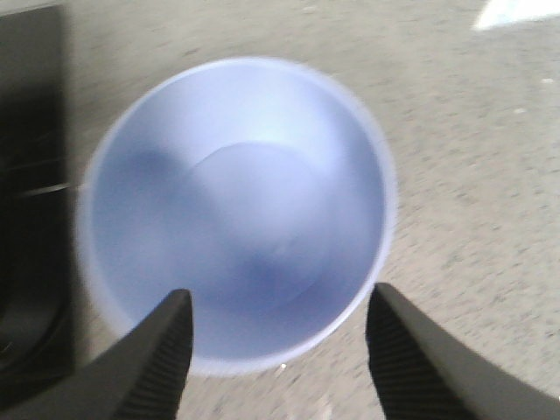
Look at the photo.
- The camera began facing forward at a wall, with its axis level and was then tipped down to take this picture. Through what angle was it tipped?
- 74 degrees
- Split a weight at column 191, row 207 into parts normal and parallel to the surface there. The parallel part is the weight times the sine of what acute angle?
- 12 degrees
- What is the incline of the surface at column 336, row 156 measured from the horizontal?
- 65 degrees
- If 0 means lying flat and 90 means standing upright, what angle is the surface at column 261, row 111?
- 72 degrees
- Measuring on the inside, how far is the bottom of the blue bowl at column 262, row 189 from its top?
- 0.066 metres
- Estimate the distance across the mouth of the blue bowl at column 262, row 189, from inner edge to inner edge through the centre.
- 0.144 metres
